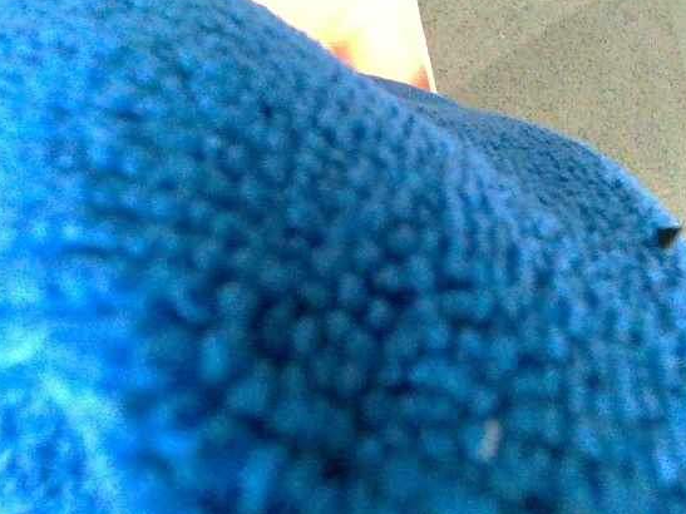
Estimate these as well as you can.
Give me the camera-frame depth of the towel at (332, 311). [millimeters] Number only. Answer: 58
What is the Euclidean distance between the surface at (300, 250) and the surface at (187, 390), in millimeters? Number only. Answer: 20
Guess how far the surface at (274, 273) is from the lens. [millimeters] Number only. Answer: 56
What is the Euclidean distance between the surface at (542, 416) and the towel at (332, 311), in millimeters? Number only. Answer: 27
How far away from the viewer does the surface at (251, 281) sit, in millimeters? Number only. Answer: 55
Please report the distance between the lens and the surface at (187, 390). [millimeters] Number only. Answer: 49
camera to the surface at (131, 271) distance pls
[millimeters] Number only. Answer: 52
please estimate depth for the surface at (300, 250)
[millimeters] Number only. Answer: 59
